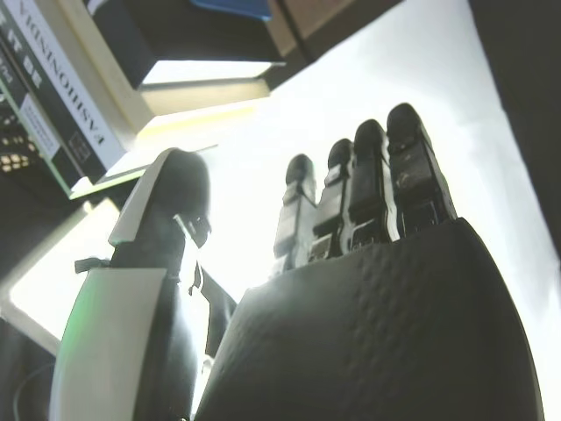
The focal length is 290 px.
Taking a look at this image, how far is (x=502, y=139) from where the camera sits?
364mm

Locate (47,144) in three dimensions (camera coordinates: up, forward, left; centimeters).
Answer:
(6.7, 24.1, 21.4)

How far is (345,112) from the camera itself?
42.5 cm

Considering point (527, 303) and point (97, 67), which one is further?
point (527, 303)

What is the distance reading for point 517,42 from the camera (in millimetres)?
322

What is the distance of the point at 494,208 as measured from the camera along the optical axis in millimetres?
402

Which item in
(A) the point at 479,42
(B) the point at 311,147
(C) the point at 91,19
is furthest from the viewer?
(B) the point at 311,147

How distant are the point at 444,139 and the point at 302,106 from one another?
0.690 ft

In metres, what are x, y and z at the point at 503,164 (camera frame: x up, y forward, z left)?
(0.078, 0.375, -0.266)

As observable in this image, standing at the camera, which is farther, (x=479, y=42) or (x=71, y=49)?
(x=479, y=42)

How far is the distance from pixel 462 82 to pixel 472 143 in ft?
0.253

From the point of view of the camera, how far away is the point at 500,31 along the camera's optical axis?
0.323 meters

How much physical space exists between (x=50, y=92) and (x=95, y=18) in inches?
2.94

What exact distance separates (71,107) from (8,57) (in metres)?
0.081

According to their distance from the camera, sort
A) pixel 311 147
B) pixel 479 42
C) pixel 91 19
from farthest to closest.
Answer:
pixel 311 147 > pixel 479 42 > pixel 91 19

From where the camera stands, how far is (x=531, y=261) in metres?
0.411

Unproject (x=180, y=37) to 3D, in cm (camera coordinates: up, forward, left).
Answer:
(12.3, 18.9, 7.9)

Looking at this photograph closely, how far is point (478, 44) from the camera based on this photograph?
0.335 m

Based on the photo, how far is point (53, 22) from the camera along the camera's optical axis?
0.611ft

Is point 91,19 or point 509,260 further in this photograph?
point 509,260

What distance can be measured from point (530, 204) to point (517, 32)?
211 millimetres

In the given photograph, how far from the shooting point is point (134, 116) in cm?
19.6

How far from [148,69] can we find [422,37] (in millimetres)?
328
